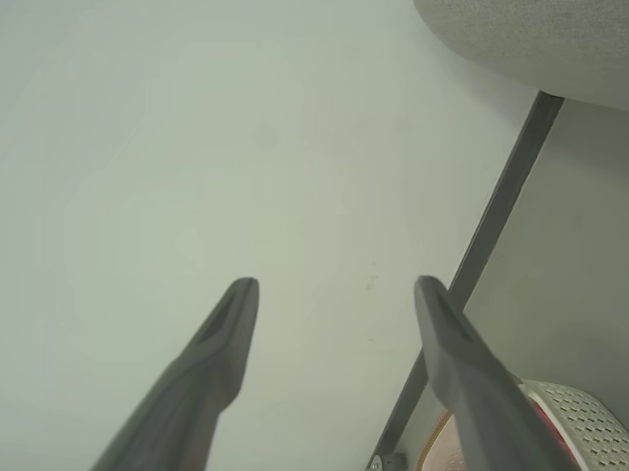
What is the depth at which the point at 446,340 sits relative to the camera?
8.2 cm

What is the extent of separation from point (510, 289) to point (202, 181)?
50.9cm

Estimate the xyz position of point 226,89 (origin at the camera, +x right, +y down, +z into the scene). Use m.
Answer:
(-0.108, -0.181, 0.526)

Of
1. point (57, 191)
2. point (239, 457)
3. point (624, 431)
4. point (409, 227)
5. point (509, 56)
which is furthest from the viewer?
point (239, 457)

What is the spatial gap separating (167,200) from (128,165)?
6.3 cm

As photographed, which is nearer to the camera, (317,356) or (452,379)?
(452,379)

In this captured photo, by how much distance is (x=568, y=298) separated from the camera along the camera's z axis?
51.8cm

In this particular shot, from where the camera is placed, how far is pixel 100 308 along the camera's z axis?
2.101 feet

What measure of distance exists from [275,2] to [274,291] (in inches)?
15.98

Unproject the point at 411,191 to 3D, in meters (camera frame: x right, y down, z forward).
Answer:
(0.152, -0.069, 0.623)

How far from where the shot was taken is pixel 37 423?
72.3cm

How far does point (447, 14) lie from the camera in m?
0.364

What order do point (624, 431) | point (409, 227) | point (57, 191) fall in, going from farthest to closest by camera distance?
point (409, 227), point (57, 191), point (624, 431)

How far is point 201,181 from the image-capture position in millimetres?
574

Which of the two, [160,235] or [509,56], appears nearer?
[509,56]

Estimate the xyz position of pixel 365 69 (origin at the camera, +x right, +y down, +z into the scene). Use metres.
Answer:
(0.067, -0.215, 0.535)

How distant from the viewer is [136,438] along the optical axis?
0.211 feet

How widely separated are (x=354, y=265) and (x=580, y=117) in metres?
0.402

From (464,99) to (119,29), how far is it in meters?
0.441

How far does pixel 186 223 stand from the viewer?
0.598 metres

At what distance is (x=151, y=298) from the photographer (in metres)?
0.644

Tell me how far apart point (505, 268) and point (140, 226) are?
0.578 metres

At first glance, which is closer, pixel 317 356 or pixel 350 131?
pixel 350 131
